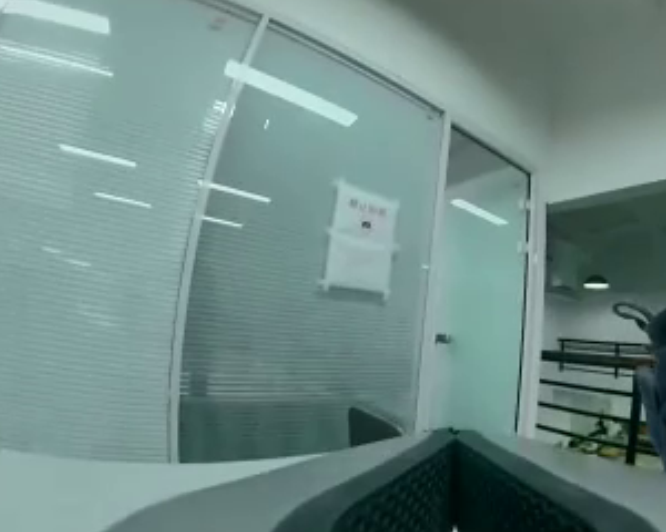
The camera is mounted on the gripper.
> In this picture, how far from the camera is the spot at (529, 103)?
2.32 m
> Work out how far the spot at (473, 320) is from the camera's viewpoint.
2.16 m
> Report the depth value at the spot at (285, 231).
1.47 m
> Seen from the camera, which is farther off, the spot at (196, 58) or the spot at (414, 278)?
The spot at (414, 278)
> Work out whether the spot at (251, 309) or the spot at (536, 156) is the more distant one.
The spot at (536, 156)
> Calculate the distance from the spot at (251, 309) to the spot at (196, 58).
1.07 m
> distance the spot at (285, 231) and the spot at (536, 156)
2.12 m
